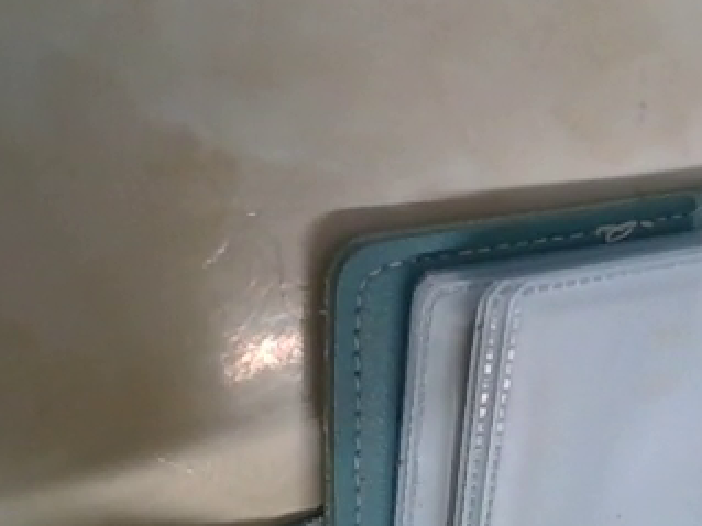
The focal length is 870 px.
At what distance from the camera does the surface at (x=218, y=496) appear, in mm? Roughly 112 millimetres.
At what distance from the camera does the surface at (x=166, y=311) appear, in mm? Roughly 100 millimetres.
Which is the more distant of the surface at (x=480, y=225) and the surface at (x=31, y=203)? The surface at (x=480, y=225).
Say the depth of the surface at (x=342, y=395). Answer in mm. Roughly 110 millimetres.
How far is the surface at (x=27, y=485) from where the picture was taken, in mm? Roughly 100 millimetres.
What is the distance between the camera and the surface at (x=359, y=258), in mm? Roughly 105 millimetres.
